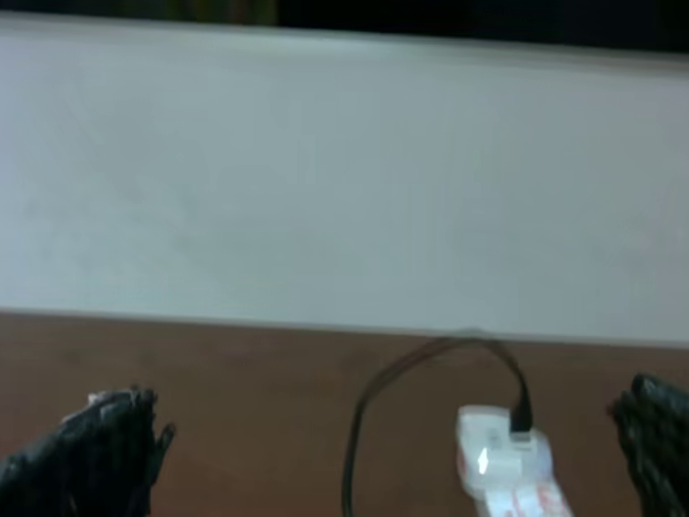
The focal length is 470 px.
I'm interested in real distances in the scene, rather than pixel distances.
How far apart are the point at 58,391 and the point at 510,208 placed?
22.10 inches

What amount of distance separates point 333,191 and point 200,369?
267 millimetres

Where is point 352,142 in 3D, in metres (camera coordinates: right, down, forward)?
(0.011, -0.143, 0.576)

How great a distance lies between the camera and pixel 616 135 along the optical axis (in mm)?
553

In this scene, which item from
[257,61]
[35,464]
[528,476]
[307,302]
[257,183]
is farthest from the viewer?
[307,302]

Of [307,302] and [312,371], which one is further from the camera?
[307,302]

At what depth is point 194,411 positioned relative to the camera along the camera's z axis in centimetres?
47.9

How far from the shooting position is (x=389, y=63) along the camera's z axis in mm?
546

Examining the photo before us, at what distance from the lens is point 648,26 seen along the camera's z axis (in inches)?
21.67

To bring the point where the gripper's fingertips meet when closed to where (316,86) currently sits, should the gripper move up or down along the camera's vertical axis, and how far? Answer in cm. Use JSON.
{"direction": "up", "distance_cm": 24.0}

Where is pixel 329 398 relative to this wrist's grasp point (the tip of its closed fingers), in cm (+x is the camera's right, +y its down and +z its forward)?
(-2.1, 11.5, 40.6)

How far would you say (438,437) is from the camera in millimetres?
443

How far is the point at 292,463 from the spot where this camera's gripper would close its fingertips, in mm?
351

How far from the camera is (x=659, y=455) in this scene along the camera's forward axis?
71 mm

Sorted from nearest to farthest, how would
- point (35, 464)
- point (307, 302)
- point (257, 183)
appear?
1. point (35, 464)
2. point (257, 183)
3. point (307, 302)

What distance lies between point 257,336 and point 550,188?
428mm

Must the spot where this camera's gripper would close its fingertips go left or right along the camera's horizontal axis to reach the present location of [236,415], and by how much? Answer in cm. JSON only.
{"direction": "left", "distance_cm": 11.4}

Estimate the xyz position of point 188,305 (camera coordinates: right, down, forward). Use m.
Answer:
(-0.212, 0.064, 0.656)

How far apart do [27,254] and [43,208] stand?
71mm

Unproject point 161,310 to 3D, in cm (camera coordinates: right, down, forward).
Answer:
(-25.1, 7.2, 66.0)

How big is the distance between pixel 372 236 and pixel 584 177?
0.282 metres

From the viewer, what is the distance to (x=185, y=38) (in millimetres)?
551

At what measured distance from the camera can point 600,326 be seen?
63.5 cm

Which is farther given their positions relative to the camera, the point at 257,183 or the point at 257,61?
the point at 257,183

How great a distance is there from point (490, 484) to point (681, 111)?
0.504 metres

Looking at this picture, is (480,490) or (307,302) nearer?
(480,490)

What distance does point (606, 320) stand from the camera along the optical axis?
2.072ft
